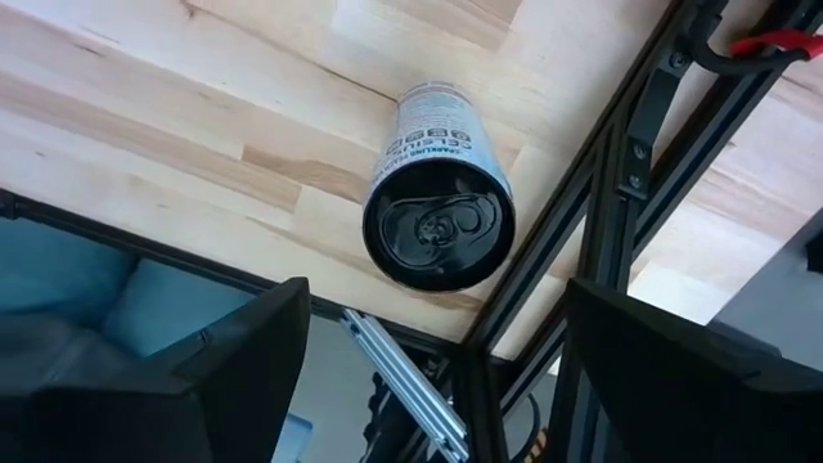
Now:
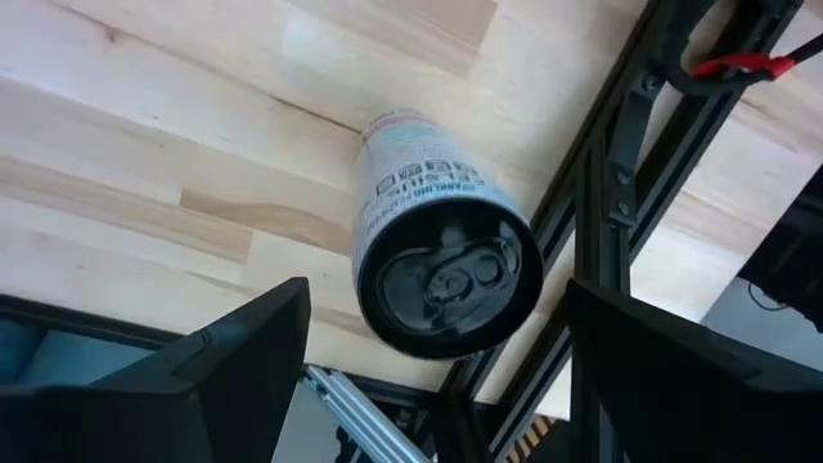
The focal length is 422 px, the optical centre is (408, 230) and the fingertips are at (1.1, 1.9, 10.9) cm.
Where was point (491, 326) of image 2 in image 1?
[475, 268]
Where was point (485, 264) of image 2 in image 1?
[467, 215]
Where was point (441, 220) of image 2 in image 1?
[429, 176]
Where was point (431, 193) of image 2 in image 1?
[423, 154]
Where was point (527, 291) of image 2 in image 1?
[503, 240]
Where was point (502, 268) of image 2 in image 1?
[481, 220]
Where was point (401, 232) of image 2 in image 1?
[396, 184]
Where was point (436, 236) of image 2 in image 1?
[425, 189]
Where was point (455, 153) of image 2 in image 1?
[460, 123]
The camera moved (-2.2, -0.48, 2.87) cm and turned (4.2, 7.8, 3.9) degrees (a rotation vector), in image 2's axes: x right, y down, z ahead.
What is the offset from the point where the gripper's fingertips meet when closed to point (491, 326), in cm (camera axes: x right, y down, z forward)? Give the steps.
Same point in image 1: (475, 268)
Lens distortion: small
With the camera's turn undone = (475, 268) rotated by (-4.2, -7.8, -3.9) degrees = (421, 296)
Parallax in x = 421 - 491 = -70 px
Pixels from centre = 421 - 408 = 13 px
Depth = (focal length * move right - pixels from centre * move ahead) / parallax = (422 * (-2.2) - 13 * 2.87) / (-70) = (-928.4 - 37.31) / (-70) = -965.71 / (-70) = 13.8 cm
Right of the camera = (x - centre x) * depth / focal length = (491 - 408) * 13.8 / 422 = 2.7 cm
Down from the camera = (y - centre y) * depth / focal length = (326 - 230) * 13.8 / 422 = 3.1 cm
Offset = (right, down, depth) - fingertips = (2.7, 3.1, 13.8) - (1.1, 1.9, 10.9) = (1.6, 1.2, 2.9) cm
Between the fingers? no
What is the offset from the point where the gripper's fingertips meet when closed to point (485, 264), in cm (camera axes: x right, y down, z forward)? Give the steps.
Same point in image 1: (467, 215)
Lens distortion: small
With the camera's turn undone = (467, 215) rotated by (-4.2, -7.8, -3.9) degrees = (409, 244)
Parallax in x = 409 - 485 = -76 px
Pixels from centre = 409 - 408 = 1 px
Depth = (focal length * move right - pixels from centre * move ahead) / parallax = (422 * (-2.2) - 1 * 2.87) / (-76) = (-928.4 - 2.87) / (-76) = -931.27 / (-76) = 12.3 cm
Right of the camera = (x - centre x) * depth / focal length = (485 - 408) * 12.3 / 422 = 2.2 cm
Down from the camera = (y - centre y) * depth / focal length = (264 - 230) * 12.3 / 422 = 1.0 cm
Offset = (right, down, depth) - fingertips = (2.2, 1.0, 12.3) - (1.1, 1.9, 10.9) = (1.1, -0.9, 1.4) cm
Between the fingers? no
